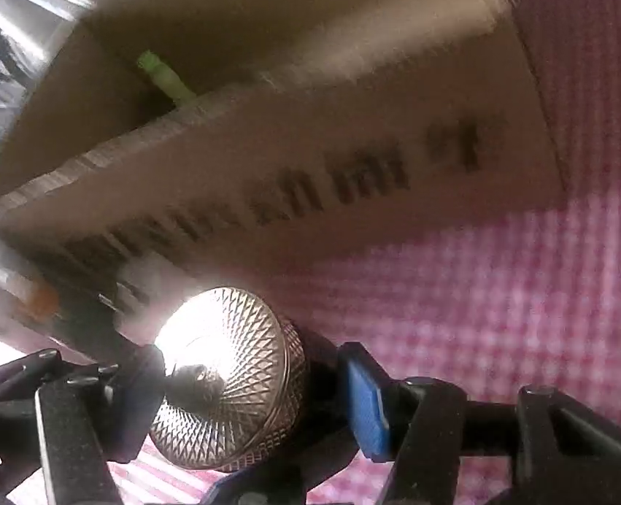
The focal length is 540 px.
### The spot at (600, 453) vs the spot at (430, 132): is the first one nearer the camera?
Yes.

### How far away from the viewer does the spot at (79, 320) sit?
Approx. 26.3 centimeters.

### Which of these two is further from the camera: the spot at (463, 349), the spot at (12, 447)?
The spot at (463, 349).

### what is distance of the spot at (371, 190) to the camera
Approx. 21.4 centimeters.

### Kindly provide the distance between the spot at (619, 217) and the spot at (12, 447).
Approx. 21.7 centimeters.

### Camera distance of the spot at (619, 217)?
Approx. 19.6 centimeters.

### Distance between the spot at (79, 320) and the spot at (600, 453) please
Approx. 25.2 centimeters.

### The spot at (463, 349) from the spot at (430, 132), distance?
Approx. 8.5 centimeters.

